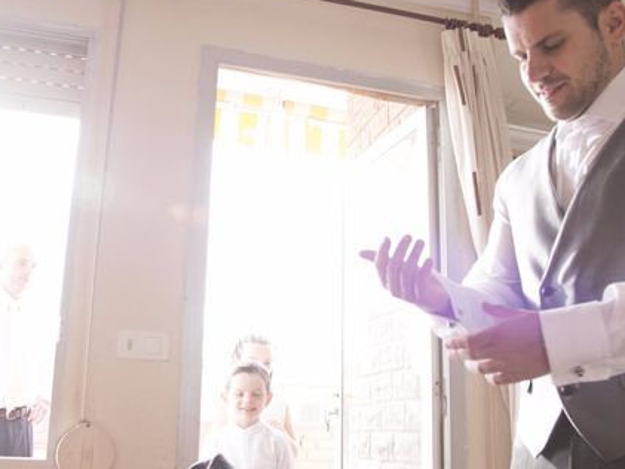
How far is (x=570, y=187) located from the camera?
52.4 inches

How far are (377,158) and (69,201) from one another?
5.43 ft

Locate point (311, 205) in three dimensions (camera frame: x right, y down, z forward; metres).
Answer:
(-0.01, -0.22, 5.67)

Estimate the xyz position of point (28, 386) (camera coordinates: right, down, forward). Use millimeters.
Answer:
(-1130, 606, 2867)

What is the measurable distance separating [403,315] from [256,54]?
1331 millimetres

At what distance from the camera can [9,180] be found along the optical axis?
9.47 ft

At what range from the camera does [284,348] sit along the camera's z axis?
17.9ft

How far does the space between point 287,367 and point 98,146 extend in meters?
3.09

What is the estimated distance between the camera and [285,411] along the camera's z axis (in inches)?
184

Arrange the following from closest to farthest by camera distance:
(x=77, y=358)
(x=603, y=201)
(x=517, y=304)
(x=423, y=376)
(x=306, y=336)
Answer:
(x=603, y=201) < (x=517, y=304) < (x=77, y=358) < (x=423, y=376) < (x=306, y=336)

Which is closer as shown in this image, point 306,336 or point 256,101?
point 256,101

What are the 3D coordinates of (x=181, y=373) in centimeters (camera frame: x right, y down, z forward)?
(-47, 49, 258)

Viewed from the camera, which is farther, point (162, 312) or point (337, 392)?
point (337, 392)

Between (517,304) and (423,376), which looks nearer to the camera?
(517,304)

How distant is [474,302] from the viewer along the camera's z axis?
1351 millimetres

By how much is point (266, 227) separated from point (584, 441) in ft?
14.7

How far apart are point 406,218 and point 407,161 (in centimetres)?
28

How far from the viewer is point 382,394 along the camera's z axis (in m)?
3.46

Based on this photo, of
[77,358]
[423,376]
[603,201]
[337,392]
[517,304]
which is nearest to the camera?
[603,201]

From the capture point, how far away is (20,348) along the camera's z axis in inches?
115

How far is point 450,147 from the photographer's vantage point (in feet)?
10.5

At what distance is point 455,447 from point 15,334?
183cm

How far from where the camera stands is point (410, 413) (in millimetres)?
3179
